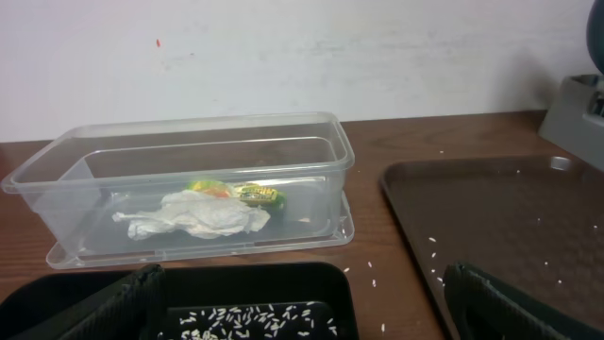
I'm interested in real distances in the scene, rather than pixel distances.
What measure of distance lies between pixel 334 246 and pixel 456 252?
0.408 feet

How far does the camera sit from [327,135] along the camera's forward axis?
14.72 inches

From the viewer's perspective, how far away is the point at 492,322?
0.224ft

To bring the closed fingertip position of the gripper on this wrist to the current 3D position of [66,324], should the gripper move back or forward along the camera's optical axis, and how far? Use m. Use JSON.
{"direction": "back", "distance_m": 0.033}

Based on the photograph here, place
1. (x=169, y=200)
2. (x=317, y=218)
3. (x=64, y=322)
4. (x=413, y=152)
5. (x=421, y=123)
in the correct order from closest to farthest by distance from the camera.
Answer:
(x=64, y=322)
(x=169, y=200)
(x=317, y=218)
(x=413, y=152)
(x=421, y=123)

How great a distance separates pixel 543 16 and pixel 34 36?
86.4 centimetres

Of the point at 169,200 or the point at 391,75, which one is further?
the point at 391,75

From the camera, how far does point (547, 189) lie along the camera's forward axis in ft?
1.304

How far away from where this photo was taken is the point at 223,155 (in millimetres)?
398

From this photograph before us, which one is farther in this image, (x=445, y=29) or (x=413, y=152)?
(x=445, y=29)

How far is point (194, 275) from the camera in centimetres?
25.5

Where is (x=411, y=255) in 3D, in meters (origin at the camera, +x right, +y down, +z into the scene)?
(0.111, 0.087, 0.315)

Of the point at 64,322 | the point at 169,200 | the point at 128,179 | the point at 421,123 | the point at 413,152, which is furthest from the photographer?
the point at 421,123

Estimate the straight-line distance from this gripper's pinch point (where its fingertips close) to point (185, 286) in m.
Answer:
0.203

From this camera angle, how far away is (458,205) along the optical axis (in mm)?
377

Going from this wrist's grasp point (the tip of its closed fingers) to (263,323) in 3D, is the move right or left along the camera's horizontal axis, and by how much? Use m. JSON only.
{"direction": "left", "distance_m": 0.032}

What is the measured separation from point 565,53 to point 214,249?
0.709m

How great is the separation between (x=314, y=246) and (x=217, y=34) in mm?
390

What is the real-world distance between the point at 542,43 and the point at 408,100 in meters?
0.260

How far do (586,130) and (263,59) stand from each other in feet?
1.700

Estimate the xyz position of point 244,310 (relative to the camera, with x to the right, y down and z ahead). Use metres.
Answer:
(-0.051, 0.121, 0.265)

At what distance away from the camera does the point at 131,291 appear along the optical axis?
0.081 m

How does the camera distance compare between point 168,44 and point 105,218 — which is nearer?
point 105,218

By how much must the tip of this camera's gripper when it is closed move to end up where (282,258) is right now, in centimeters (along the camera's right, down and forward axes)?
(-2.1, 5.7, 22.3)

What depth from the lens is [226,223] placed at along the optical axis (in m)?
0.319

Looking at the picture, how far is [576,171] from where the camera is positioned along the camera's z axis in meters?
0.426

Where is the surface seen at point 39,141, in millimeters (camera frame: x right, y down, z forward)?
(-502, -56, 575)
